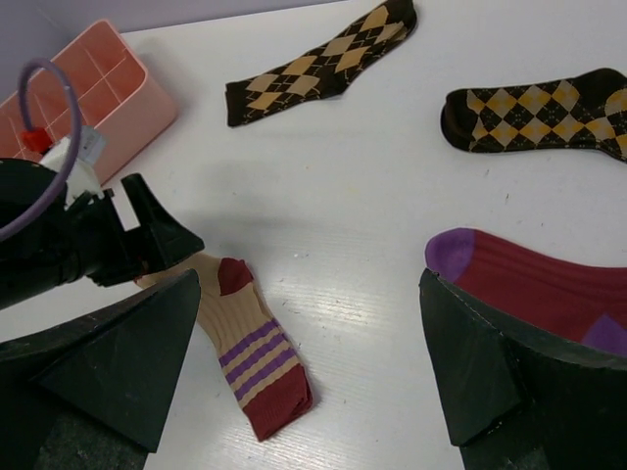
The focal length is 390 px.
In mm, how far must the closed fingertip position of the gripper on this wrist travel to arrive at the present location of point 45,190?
246

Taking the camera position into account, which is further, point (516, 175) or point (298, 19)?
point (298, 19)

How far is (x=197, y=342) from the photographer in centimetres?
46.0

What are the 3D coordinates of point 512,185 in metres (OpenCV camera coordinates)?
(0.203, -0.050, 0.406)

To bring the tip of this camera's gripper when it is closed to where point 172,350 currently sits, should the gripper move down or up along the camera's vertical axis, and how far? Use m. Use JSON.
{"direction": "down", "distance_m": 0.019}

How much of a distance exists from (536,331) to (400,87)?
46.6cm

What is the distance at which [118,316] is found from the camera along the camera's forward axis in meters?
0.096

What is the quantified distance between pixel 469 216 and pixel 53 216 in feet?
1.260

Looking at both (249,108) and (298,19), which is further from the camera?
(298,19)

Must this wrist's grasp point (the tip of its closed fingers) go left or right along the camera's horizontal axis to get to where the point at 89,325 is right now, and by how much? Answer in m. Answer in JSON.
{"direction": "left", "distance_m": 0.050}

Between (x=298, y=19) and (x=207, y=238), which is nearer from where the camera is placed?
(x=207, y=238)

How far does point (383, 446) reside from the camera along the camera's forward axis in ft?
1.170

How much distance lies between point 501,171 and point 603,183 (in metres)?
0.095

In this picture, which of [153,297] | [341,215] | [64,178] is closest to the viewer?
[153,297]

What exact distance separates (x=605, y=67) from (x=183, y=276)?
19.71 inches

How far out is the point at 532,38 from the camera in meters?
0.462

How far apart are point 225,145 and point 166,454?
40.1 cm

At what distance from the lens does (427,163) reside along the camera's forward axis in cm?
44.8

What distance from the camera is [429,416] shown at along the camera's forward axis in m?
0.353

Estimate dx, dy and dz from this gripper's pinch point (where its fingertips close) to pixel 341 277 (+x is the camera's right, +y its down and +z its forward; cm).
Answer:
(2.8, 3.1, 28.1)

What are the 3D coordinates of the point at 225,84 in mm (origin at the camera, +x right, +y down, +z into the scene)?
(-146, -227, 586)

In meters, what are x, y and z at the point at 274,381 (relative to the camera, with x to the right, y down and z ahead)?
(-0.049, 0.156, 0.403)

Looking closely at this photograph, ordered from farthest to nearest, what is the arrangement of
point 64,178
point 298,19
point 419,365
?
point 298,19 > point 419,365 > point 64,178

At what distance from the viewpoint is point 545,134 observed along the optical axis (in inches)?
15.93

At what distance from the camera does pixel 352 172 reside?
47.6 cm

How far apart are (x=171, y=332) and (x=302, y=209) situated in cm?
36.3

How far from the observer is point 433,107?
1.551 ft
